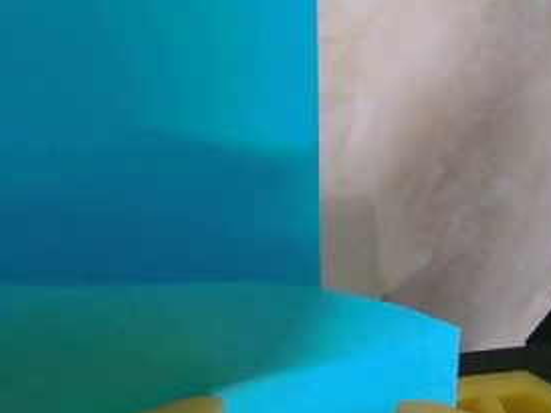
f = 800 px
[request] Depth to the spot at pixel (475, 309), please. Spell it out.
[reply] twenty-two centimetres
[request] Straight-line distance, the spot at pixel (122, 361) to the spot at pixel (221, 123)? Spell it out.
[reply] three centimetres
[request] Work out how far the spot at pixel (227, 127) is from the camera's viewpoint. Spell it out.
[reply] ten centimetres
